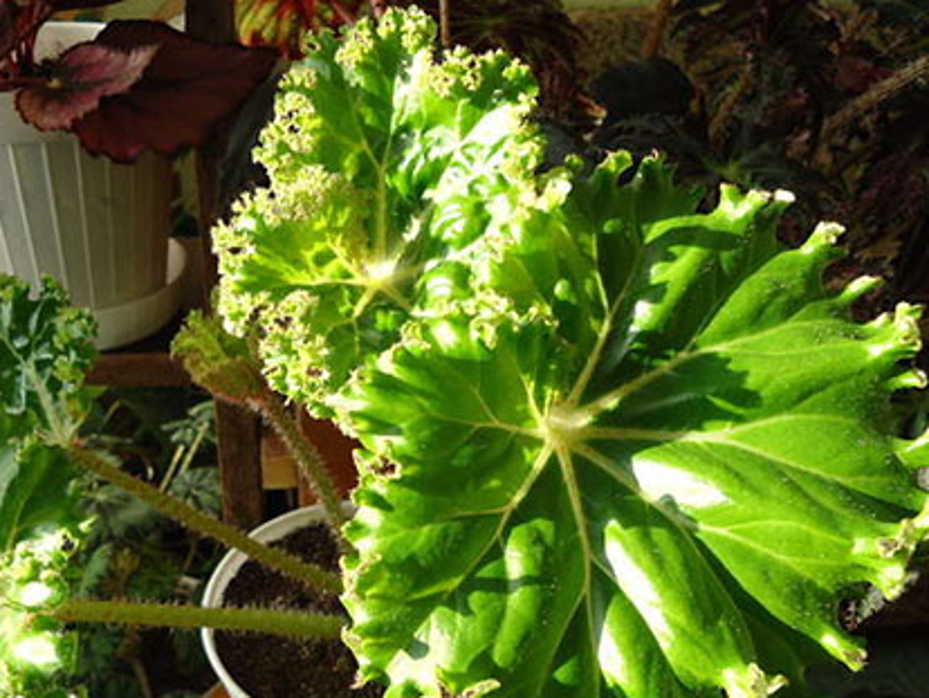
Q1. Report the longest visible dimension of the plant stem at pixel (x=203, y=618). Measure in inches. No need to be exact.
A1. 5 in.

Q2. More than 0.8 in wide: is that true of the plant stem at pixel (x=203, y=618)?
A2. No.

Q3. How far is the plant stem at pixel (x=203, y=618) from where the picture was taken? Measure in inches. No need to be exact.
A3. 22 in.

